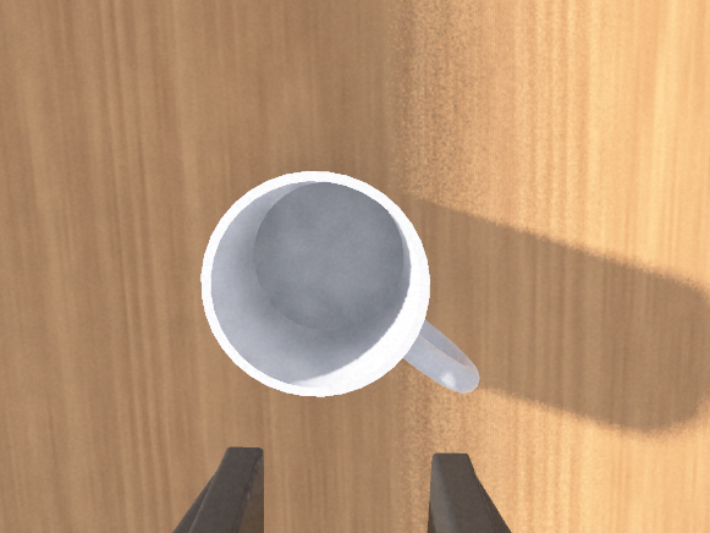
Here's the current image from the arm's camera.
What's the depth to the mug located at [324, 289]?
Its depth is about 26.4 cm.

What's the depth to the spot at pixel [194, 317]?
Its depth is about 27.0 cm.

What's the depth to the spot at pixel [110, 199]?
Its depth is about 26.3 cm.

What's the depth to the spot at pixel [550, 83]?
Its depth is about 25.4 cm.

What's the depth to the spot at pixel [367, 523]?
Its depth is about 28.4 cm.

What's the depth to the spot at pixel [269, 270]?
Its depth is about 26.3 cm.

